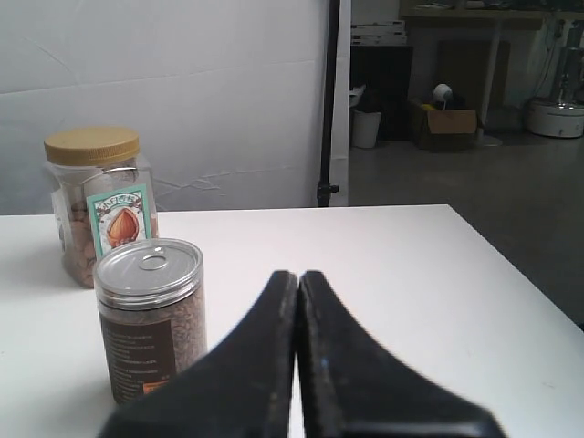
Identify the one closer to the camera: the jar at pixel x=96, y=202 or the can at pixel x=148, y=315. the can
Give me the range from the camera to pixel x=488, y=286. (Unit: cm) 53.1 cm
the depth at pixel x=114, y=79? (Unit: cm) 86.3 cm
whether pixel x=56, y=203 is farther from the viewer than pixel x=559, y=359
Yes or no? yes
